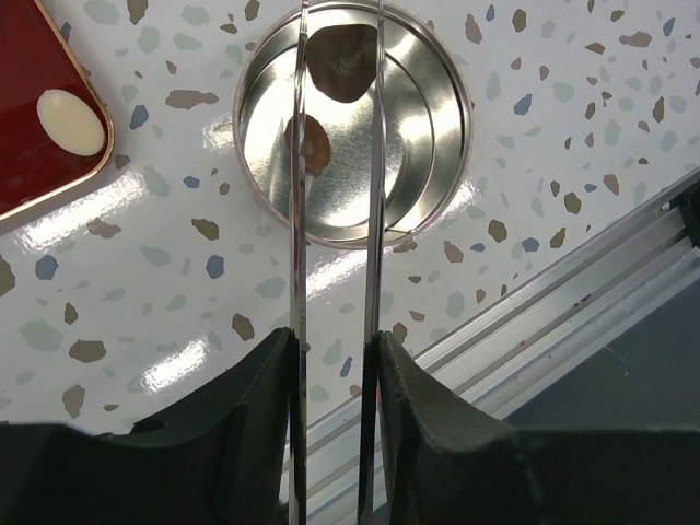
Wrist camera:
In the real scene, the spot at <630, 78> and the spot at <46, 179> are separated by 16.9 in, point to point.
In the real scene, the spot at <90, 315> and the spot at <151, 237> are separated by 2.5 in, point to point.
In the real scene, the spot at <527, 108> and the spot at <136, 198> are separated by 11.3 in, point to point.
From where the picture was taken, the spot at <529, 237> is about 13.3 in away.
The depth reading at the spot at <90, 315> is 10.6 in.
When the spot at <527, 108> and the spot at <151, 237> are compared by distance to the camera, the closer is the spot at <151, 237>.
